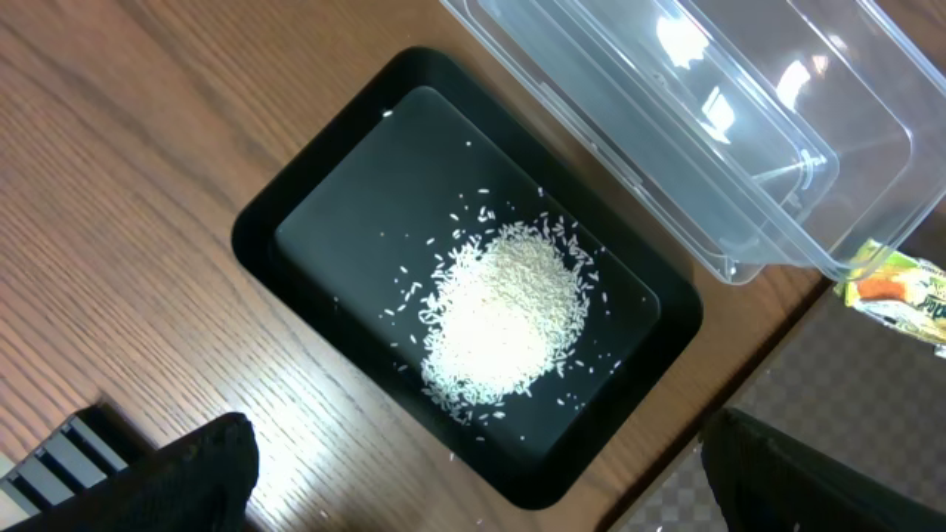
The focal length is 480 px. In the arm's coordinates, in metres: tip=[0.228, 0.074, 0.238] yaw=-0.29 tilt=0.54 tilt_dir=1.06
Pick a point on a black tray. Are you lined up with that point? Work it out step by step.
Black tray: pixel (314, 249)
Where the gripper would land: (428, 336)
Error right in the image: about -0.082 m
Error up in the image: about 0.060 m
Image right, in the arm's axes = (cos(yaw), sin(yaw)) = (cos(-0.29), sin(-0.29)) = (0.958, -0.286)
Image up, in the arm's axes = (-sin(yaw), cos(yaw)) = (0.286, 0.958)
Move = error right * image right + error up * image up = -0.082 * (0.958, -0.286) + 0.060 * (0.286, 0.958) = (-0.061, 0.081) m
Goal = tip + move = (0.228, 0.074) + (-0.061, 0.081) = (0.167, 0.155) m
Distance to move = sqrt((-0.061)^2 + 0.081^2) = 0.101 m
Lined up (within 0.02 m)? 0.101 >= 0.02, so no
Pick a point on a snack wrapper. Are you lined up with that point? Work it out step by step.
Snack wrapper: pixel (897, 294)
Where the gripper would land: (428, 336)
Error right in the image: about 0.351 m
Error up in the image: about 0.033 m
Image right, in the arm's axes = (cos(yaw), sin(yaw)) = (cos(-0.29), sin(-0.29)) = (0.958, -0.286)
Image up, in the arm's axes = (-sin(yaw), cos(yaw)) = (0.286, 0.958)
Move = error right * image right + error up * image up = 0.351 * (0.958, -0.286) + 0.033 * (0.286, 0.958) = (0.346, -0.069) m
Goal = tip + move = (0.228, 0.074) + (0.346, -0.069) = (0.574, 0.005) m
Distance to move = sqrt(0.346^2 + (-0.069)^2) = 0.353 m
Lined up (within 0.02 m)? 0.353 >= 0.02, so no
